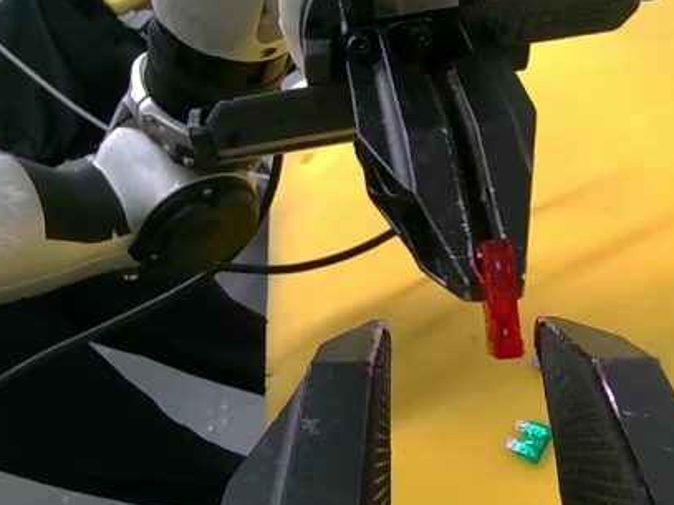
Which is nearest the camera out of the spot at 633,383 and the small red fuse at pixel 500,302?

The spot at 633,383.

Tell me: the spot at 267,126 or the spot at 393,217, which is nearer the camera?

The spot at 393,217.

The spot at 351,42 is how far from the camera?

~14.7 cm.

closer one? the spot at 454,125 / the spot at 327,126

The spot at 454,125.

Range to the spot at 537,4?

~15.6 cm.

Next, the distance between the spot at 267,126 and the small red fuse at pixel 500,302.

~9.2 cm.

